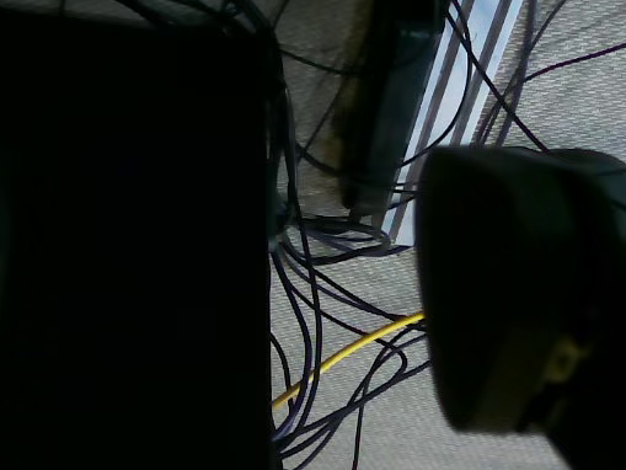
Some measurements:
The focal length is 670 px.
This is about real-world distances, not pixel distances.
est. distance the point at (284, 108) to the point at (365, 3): 12.4cm
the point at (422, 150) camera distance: 69.6cm
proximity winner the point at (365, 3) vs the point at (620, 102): The point at (365, 3)
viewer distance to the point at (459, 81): 66.2cm
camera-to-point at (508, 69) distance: 70.5cm
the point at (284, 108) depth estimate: 66.2cm
